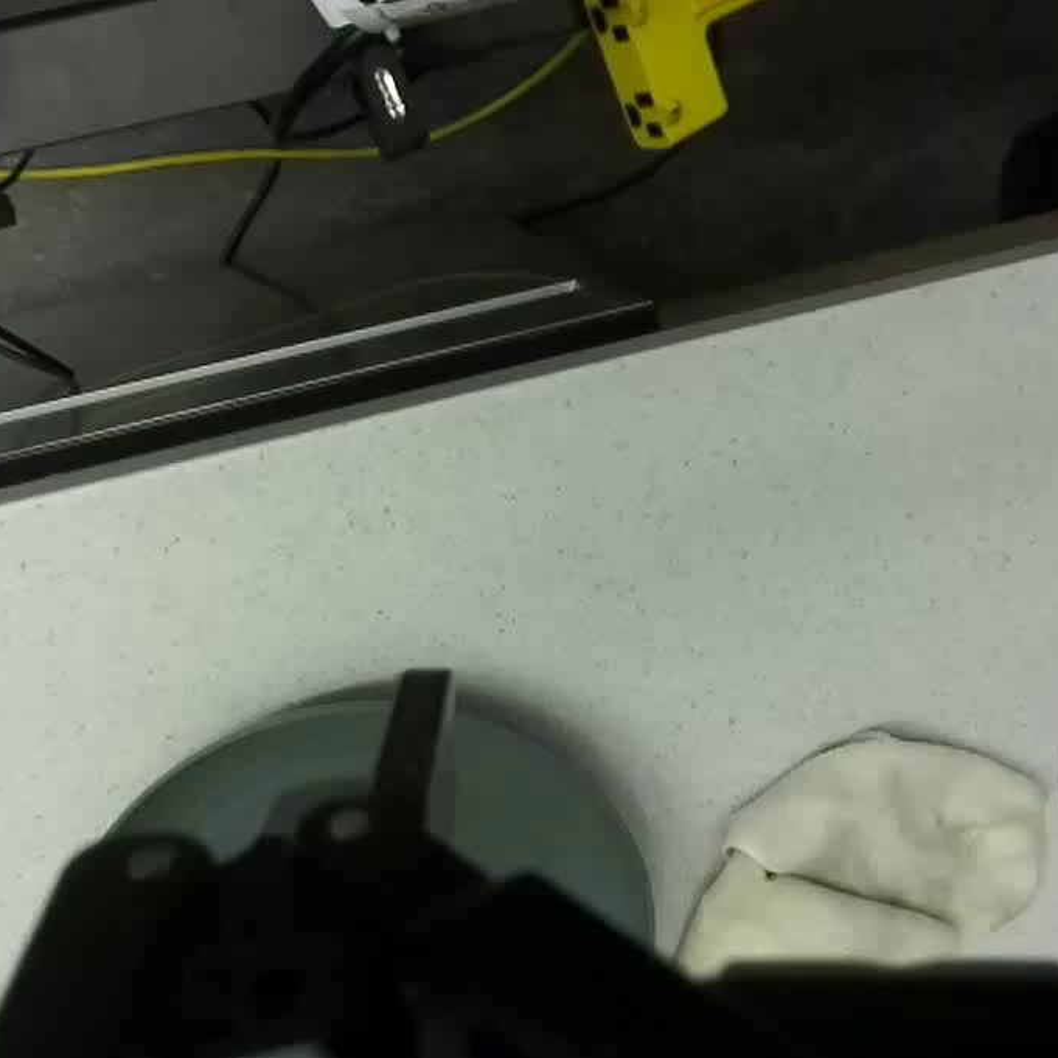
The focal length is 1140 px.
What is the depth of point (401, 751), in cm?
13.2
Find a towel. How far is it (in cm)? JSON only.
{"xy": [884, 849], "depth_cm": 54.8}
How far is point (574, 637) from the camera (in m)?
0.485
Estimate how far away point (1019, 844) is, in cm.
55.6
